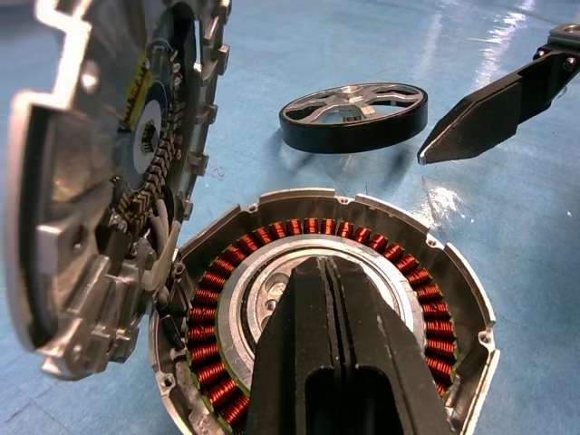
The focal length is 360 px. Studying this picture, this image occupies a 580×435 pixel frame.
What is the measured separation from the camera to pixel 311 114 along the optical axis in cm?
19.4

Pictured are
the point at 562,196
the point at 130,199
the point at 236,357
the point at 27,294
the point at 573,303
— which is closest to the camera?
the point at 27,294

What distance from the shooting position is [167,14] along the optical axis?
0.066 m

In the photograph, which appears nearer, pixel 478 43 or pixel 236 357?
pixel 236 357

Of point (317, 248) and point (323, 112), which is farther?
point (323, 112)

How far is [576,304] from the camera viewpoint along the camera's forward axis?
14.3 centimetres

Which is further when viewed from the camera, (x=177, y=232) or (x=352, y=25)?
(x=352, y=25)

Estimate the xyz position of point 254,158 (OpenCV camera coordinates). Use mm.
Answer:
(-21, -38, 207)

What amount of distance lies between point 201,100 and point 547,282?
0.156 meters

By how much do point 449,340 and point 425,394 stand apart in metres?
0.053

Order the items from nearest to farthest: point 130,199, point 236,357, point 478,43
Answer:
point 130,199
point 236,357
point 478,43

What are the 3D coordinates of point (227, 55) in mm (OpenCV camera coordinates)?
(-19, -50, 105)

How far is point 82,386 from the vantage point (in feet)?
0.380

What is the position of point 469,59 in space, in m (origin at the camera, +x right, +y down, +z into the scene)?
(0.165, -0.151, 0.323)

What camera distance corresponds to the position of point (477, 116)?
0.147m

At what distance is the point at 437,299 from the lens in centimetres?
11.2

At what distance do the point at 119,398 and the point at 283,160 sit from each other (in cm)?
14.1

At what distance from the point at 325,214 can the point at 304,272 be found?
0.051 m

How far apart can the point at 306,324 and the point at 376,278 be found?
5.3 cm

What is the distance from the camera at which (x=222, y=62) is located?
10.5 centimetres

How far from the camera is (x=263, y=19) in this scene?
38.3 cm

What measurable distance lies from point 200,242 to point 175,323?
1.10 inches

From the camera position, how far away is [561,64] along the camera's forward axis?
0.477 ft
